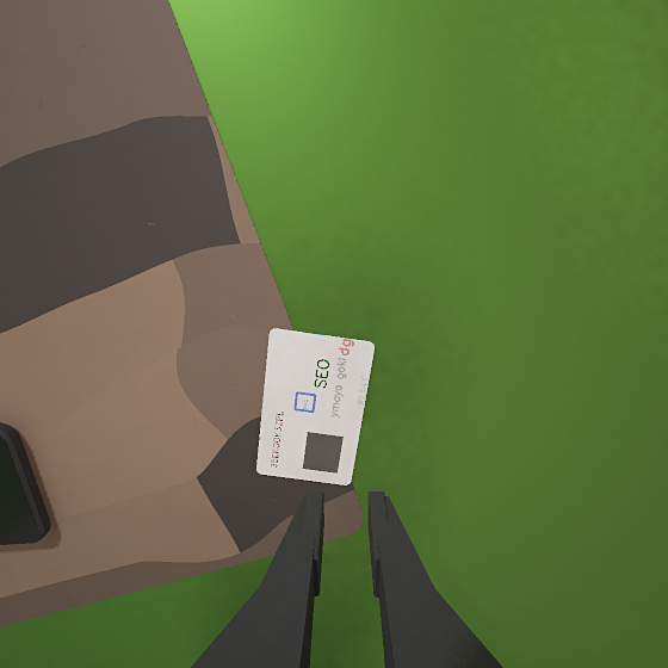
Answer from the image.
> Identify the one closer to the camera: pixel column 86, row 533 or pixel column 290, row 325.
pixel column 290, row 325
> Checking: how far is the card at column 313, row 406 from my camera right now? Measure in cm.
19.9
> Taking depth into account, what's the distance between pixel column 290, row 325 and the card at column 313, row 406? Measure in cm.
4.6
